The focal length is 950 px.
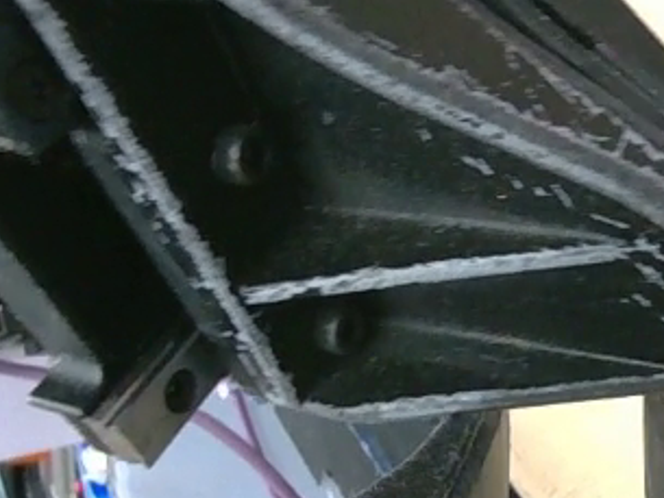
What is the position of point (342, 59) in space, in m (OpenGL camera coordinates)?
(0.001, 0.018, -0.093)

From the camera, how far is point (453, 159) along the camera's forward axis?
0.109 meters

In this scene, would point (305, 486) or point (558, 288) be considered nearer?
point (558, 288)

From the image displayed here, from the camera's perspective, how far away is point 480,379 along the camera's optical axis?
0.125 meters

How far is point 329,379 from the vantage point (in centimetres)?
13.6

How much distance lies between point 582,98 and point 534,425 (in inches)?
10.46

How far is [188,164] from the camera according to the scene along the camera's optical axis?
114mm

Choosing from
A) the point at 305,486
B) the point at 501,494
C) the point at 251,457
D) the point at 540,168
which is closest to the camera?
the point at 540,168

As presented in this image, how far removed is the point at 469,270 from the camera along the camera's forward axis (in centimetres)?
11.2

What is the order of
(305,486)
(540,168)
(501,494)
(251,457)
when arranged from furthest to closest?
(251,457)
(305,486)
(501,494)
(540,168)

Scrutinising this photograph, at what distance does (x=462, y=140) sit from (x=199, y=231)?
3.3 centimetres

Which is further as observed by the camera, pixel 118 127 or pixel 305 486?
pixel 305 486

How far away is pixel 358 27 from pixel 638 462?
238 mm

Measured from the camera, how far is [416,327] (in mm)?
133

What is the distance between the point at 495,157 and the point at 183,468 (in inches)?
28.55

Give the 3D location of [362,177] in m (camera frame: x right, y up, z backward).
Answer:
(0.004, 0.009, -0.119)

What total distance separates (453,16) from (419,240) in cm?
3.0

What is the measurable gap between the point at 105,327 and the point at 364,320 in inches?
1.29

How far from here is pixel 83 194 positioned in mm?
125

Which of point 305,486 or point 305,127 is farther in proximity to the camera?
point 305,486

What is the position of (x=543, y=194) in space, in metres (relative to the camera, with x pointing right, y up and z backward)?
(0.024, 0.006, -0.105)

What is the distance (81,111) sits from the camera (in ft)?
0.357

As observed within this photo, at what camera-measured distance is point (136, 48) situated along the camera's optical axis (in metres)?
0.107
